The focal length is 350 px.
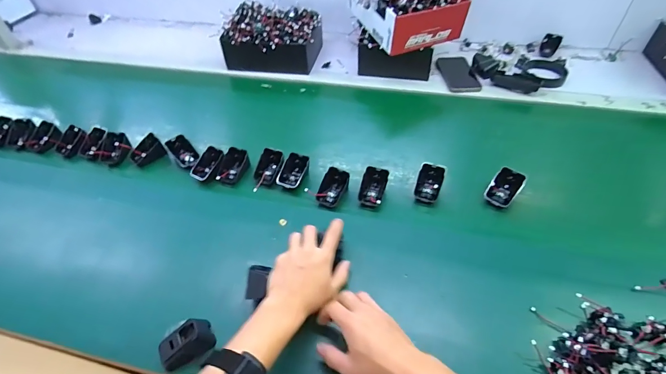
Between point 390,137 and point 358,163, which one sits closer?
point 358,163

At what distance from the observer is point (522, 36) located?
1.03 metres

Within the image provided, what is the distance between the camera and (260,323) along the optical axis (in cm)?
40.7

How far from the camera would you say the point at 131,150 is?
728 millimetres

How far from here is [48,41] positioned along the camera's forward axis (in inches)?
43.47

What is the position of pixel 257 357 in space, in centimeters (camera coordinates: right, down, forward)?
(-8.2, 18.4, 37.8)

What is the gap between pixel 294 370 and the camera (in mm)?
476

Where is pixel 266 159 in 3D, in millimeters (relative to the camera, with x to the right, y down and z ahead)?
(-126, -53, 670)

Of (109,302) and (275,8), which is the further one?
(275,8)

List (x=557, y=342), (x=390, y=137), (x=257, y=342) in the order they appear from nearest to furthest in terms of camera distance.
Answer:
1. (x=257, y=342)
2. (x=557, y=342)
3. (x=390, y=137)

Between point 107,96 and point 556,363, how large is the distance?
1639mm

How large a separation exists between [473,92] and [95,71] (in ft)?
4.32

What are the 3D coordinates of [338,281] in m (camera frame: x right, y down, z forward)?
(0.008, 0.131, 0.485)

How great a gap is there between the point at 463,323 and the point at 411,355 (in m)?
0.15

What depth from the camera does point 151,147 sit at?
0.70m

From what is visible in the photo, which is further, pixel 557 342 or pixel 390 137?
pixel 390 137

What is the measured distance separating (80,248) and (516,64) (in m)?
1.04

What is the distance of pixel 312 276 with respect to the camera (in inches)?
18.12

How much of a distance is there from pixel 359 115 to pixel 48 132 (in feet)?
2.33

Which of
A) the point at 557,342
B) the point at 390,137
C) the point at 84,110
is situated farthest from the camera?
the point at 84,110

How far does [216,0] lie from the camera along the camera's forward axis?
1.26 metres

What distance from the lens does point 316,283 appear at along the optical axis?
1.504 ft

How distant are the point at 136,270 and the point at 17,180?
36.7 cm
